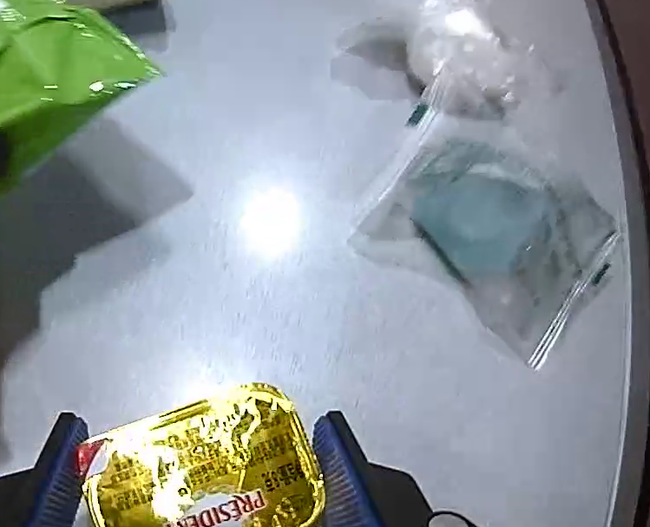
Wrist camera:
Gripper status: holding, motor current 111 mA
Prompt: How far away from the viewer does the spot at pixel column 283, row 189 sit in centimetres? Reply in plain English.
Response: In this image, the depth of the spot at pixel column 283, row 189 is roughly 17 cm.

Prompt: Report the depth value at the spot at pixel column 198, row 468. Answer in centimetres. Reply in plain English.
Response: The photo places the spot at pixel column 198, row 468 at a depth of 10 cm.

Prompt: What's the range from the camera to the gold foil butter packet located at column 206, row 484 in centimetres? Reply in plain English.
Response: Along the camera's viewing axis, the gold foil butter packet located at column 206, row 484 is 10 cm out.

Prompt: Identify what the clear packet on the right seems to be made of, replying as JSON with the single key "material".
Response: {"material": "transparent plastic"}

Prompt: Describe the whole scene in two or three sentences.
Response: A gripper with blue ridged pads holds a shiny gold pack labelled PRÉSIDENT above a pale, smooth surface with a bright light reflection in the middle. A clear packet with something bluish inside and some crumpled clear plastic lie to the right. Part of a bright green package is visible at the upper left, casting a dark shadow.

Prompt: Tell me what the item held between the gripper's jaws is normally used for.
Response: Spreading on bread or cooking

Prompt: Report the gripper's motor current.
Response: 111 mA

